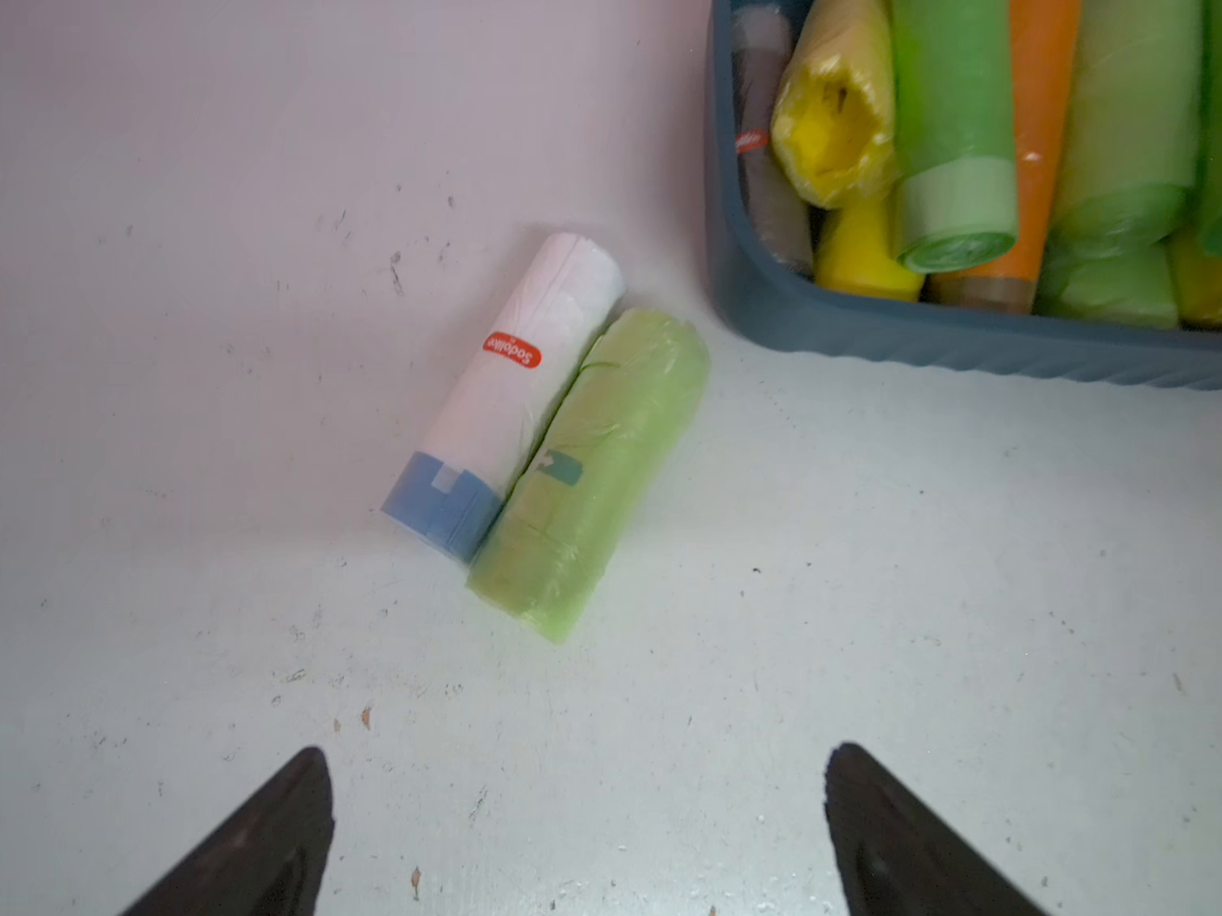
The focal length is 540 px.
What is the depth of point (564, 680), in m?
0.240
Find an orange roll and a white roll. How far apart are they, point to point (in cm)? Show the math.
Orange roll: at (998, 284), depth ≈ 24.5 cm
White roll: at (470, 458), depth ≈ 21.8 cm
Offset across the image ≈ 24.5 cm
Depth offset = 24.5 - 21.8 = 2.7 cm
Distance = √(offset across the image² + depth offset²) = √(24.5² + 2.7²) = 24.6 cm
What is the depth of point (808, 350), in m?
0.263
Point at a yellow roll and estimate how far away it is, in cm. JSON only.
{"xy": [831, 132], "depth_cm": 23.8}
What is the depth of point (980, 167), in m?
0.216
